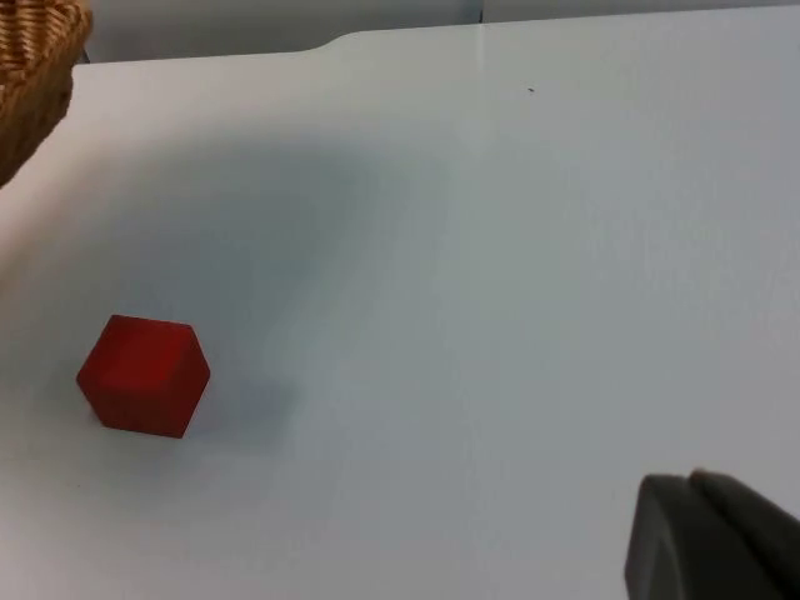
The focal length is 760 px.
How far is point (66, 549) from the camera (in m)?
0.410
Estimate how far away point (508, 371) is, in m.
0.472
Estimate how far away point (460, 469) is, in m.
0.429
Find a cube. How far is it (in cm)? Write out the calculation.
Location: (143, 378)
Edge pixels: (83, 366), (206, 384)
Size in the image = sqrt((206 - 83)^2 + (384 - 366)^2) = 124 px
Physical size: about 7.1 cm
Depth = focal length * physical size / size in the image = 760 * 7.1 / 124 = 43.5 cm
